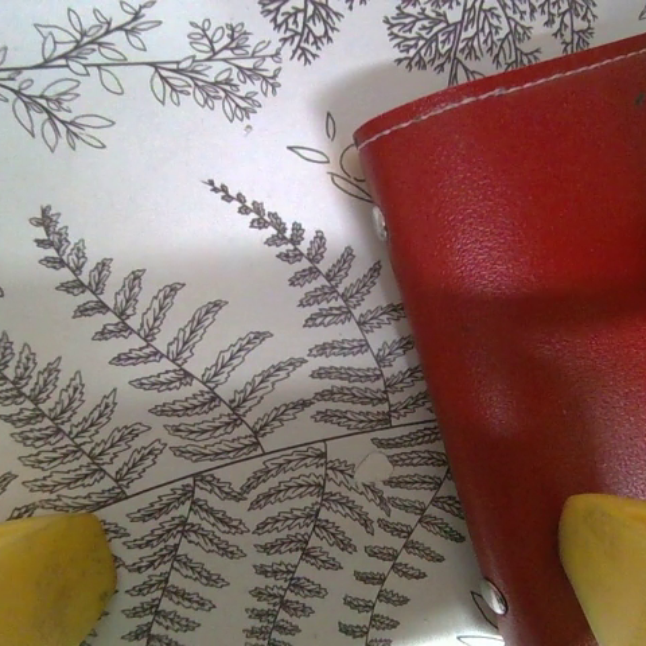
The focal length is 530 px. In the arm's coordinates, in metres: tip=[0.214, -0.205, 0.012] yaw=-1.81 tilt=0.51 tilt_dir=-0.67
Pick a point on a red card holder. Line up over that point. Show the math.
Red card holder: pixel (540, 191)
Going straight down, the gripper lands at: (335, 505)
Error right in the picture: about 0.032 m
Error up in the picture: about 0.055 m
Picture right, in the arm's axes = (cos(yaw), sin(yaw)) = (cos(-1.81), sin(-1.81)) = (-0.237, -0.972)
Picture up, in the arm's axes = (-sin(yaw), cos(yaw)) = (0.972, -0.237)
Move = error right * picture right + error up * picture up = 0.032 * (-0.237, -0.972) + 0.055 * (0.972, -0.237) = (0.046, -0.044) m
New position = tip + move = (0.214, -0.205) + (0.046, -0.044) = (0.260, -0.249) m
Distance to move = sqrt(0.046^2 + (-0.044)^2) = 0.064 m
Lined up to begin with (within 0.02 m)? 0.064 >= 0.02, so no
